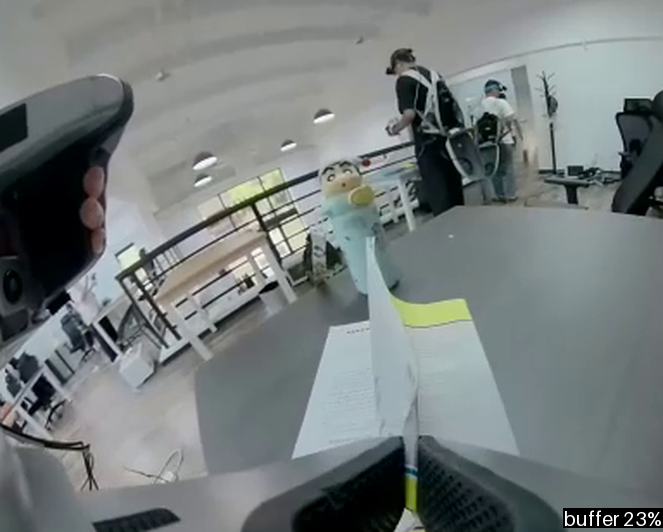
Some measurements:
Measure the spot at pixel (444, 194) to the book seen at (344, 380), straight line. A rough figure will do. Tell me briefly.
My estimate is 2332 millimetres.
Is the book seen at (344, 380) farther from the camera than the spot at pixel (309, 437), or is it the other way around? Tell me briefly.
The book seen at (344, 380).
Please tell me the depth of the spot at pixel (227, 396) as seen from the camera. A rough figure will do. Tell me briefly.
342 millimetres from the camera.
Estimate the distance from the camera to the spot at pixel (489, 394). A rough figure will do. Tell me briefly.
173 millimetres.
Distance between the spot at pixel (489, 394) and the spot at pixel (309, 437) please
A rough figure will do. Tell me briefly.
Estimated: 166 millimetres.
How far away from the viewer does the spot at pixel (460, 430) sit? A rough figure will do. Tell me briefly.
Close to 159 millimetres.
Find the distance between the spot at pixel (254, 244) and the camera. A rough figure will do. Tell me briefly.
1726 millimetres, roughly.
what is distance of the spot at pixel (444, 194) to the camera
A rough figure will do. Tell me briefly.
I'd estimate 2221 millimetres.
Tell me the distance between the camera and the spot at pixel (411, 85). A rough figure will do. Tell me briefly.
About 1817 millimetres from the camera.
